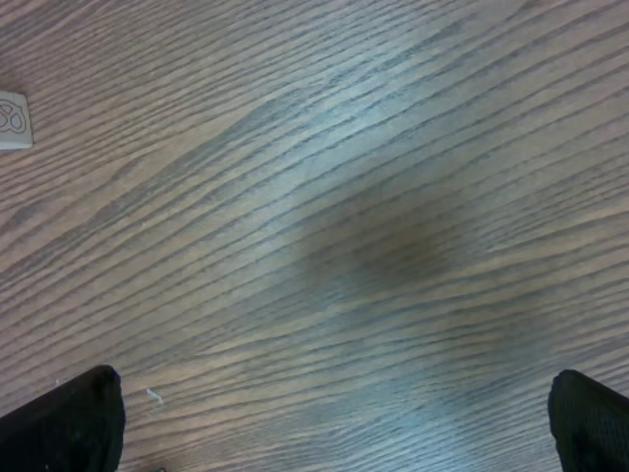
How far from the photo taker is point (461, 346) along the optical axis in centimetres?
23.6

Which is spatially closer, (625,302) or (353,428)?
(625,302)

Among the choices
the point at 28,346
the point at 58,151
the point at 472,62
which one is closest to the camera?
the point at 472,62

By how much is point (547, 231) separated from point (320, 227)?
0.405 ft

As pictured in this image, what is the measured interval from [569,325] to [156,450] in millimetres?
261

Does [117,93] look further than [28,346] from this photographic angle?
No

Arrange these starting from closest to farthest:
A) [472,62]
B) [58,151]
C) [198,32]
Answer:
[472,62]
[198,32]
[58,151]

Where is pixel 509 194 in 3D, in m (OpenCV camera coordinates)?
(0.105, -0.022, 0.220)

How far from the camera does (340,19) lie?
22.2 cm

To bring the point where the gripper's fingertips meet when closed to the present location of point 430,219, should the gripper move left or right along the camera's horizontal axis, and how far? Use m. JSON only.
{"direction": "right", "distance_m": 0.057}

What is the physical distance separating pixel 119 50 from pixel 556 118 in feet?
0.785

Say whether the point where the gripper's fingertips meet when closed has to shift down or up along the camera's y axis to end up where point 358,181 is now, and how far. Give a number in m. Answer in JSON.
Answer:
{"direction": "up", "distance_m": 0.064}

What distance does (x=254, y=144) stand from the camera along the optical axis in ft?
0.781

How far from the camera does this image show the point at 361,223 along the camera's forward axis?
0.235m

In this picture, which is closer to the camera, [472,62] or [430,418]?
[472,62]

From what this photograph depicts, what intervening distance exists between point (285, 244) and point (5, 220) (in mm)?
171

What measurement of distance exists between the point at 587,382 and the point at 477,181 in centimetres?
15.8

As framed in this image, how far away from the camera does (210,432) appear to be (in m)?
0.269

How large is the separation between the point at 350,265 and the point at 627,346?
0.526 ft

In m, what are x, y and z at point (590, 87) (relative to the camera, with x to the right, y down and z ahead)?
(0.142, -0.077, 0.207)

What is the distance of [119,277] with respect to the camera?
0.860 ft

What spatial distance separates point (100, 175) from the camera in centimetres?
25.5

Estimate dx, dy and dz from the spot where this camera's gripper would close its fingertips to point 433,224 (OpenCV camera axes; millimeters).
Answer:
(58, -41, 134)

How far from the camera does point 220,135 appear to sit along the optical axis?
0.240m

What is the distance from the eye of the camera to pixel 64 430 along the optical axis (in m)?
0.080

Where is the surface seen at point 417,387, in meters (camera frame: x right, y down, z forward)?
(0.060, 0.088, 0.244)

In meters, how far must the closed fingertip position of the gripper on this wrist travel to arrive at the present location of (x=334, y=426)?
0.180
